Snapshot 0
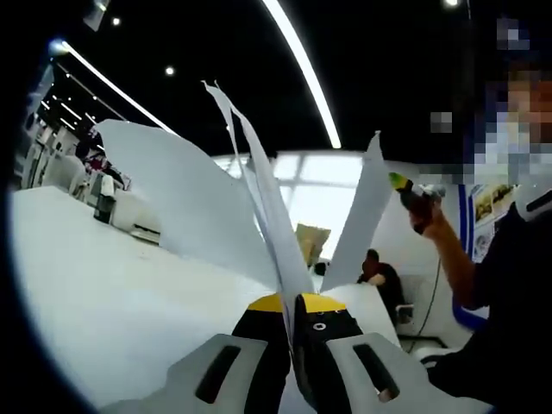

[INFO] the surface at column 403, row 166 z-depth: 2.4 m
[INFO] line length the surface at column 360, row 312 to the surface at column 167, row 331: 0.5 m
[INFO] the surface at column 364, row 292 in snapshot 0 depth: 0.9 m
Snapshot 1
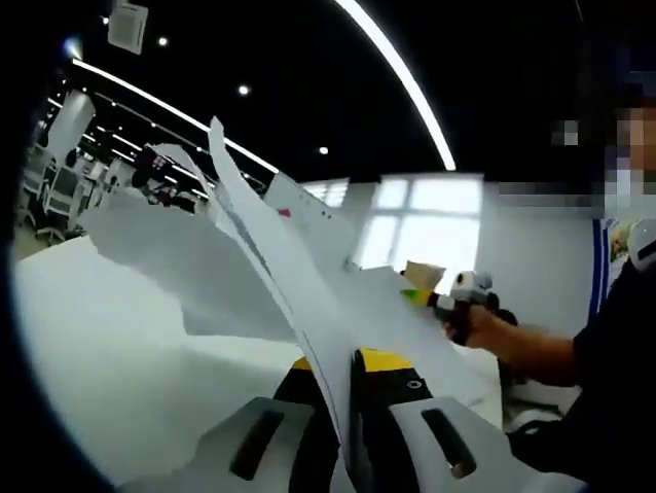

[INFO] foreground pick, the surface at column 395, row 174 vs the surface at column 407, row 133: the surface at column 407, row 133
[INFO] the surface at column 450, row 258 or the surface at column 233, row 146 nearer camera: the surface at column 450, row 258
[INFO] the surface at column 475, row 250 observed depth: 2.1 m
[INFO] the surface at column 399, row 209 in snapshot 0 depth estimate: 2.3 m
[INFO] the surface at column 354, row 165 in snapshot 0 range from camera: 2.8 m
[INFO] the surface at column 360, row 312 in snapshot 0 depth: 0.5 m
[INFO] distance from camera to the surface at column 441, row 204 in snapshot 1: 2.6 m
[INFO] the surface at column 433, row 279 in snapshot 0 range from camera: 1.7 m
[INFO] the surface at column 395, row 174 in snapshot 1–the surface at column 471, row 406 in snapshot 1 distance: 3.6 m
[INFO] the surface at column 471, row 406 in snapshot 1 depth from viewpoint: 0.2 m
